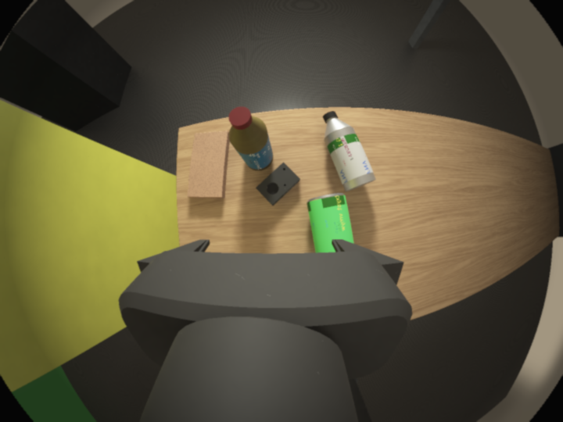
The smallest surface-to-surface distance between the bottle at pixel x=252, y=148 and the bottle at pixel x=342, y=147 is 4.2in.
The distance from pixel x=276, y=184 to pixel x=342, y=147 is 5.8in.
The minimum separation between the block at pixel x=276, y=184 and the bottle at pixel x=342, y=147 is 2.9in.
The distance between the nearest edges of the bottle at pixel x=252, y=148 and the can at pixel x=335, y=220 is 4.3in.
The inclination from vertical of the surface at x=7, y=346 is 0 degrees.
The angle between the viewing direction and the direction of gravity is 4 degrees.
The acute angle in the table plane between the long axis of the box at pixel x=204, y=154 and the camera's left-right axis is 88 degrees.
